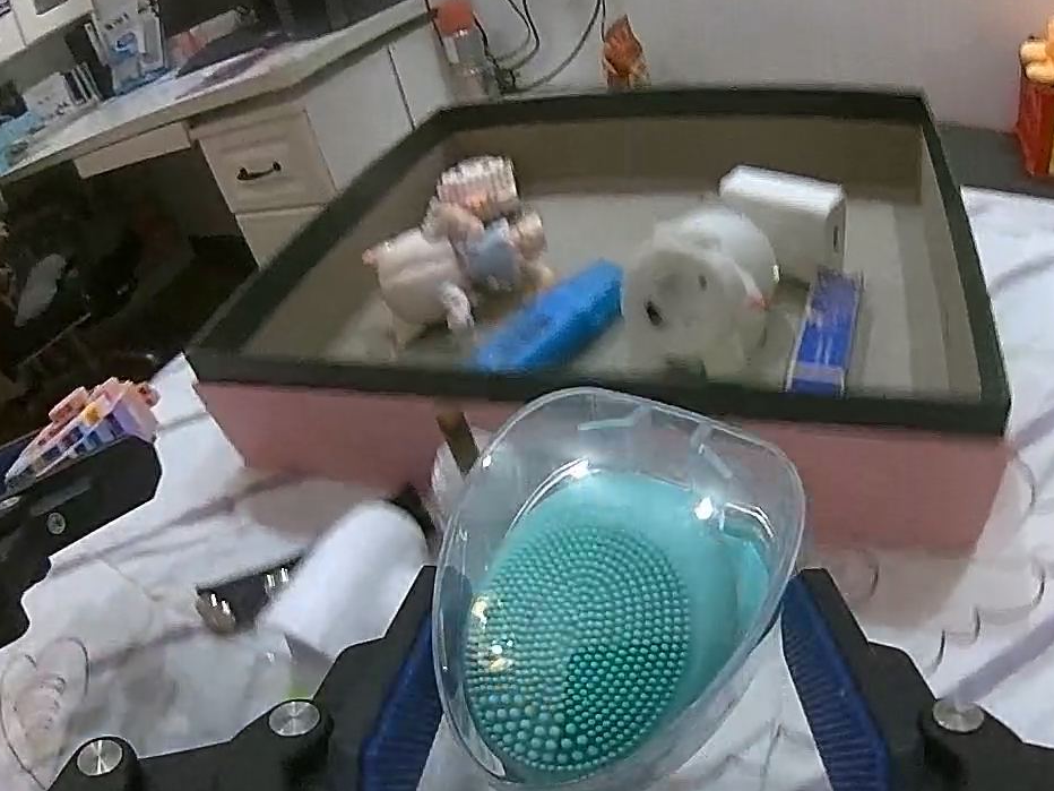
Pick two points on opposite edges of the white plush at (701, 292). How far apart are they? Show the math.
Physical span ≈ 4.8 cm
Opposite edges: (625, 278), (766, 305)
Span in the image = sqrt((766 - 625)^2 + (305 - 278)^2) = 144 px
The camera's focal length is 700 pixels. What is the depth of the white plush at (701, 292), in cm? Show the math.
Depth = focal length * physical span / span in the image = 700 * 4.8 / 144 = 23.3 cm
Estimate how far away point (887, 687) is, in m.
0.079
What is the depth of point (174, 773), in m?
0.063
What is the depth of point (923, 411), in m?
0.158
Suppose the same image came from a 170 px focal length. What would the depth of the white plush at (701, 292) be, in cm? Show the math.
Depth = focal length * physical span / span in the image = 170 * 4.8 / 144 = 5.7 cm
